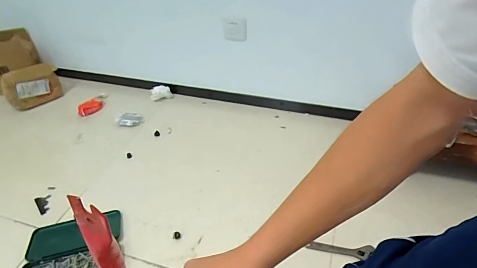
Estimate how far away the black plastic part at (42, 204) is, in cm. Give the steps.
Opposite edges: (42, 196), (42, 215)
Real size ~ 5.9 cm
Apparent size = 215 - 196 = 19 px
Focal length ~ 330 px
Distance from the camera = focal length * real size / apparent size = 330 * 5.9 / 19 = 102.5 cm
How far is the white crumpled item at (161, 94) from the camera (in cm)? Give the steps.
Opposite edges: (150, 97), (172, 93)
Real size ~ 10.1 cm
Apparent size = sqrt((172 - 150)**2 + (97 - 93)**2) = 22 px
Distance from the camera = focal length * real size / apparent size = 330 * 10.1 / 22 = 151.5 cm
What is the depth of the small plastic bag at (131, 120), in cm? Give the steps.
Opposite edges: (116, 120), (144, 120)
Real size ~ 11.4 cm
Apparent size = 144 - 116 = 28 px
Distance from the camera = focal length * real size / apparent size = 330 * 11.4 / 28 = 134.4 cm
